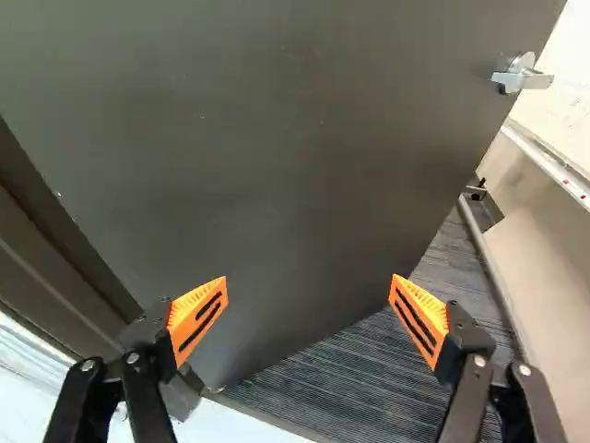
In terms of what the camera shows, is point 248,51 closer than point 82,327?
Yes

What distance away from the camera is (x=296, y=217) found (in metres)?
0.46

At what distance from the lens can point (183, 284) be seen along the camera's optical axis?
43.7 centimetres

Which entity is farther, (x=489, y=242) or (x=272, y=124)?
(x=489, y=242)

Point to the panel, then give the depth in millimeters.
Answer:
(277,167), 368 millimeters

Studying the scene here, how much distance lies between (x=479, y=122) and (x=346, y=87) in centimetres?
41.2

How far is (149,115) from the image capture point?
0.832 ft

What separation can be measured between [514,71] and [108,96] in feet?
2.31

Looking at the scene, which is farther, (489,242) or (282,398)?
(489,242)

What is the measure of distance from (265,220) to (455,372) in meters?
0.37

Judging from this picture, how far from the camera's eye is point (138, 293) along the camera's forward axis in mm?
398

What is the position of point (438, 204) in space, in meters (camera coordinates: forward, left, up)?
(0.691, -0.429, 0.085)

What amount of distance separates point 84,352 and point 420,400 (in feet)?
3.56

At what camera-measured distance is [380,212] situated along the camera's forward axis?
0.58 m

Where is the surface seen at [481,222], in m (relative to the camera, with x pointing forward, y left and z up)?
(1.715, -1.414, 0.065)

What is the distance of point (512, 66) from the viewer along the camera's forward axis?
1.438 feet

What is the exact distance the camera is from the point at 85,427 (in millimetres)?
78

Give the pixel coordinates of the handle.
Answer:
(522, 73)

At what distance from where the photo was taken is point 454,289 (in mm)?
1246
